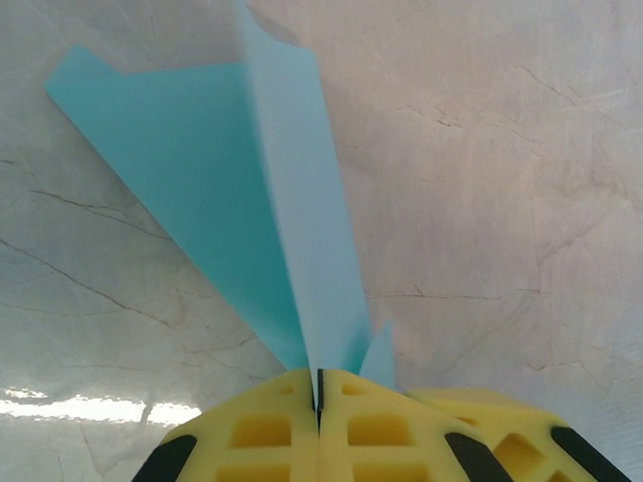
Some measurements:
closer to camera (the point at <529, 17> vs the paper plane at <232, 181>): paper plane at <232, 181>
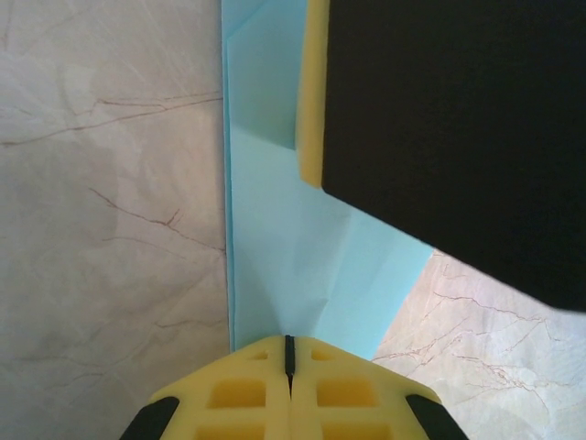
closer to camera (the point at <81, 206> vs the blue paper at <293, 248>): point at <81, 206>
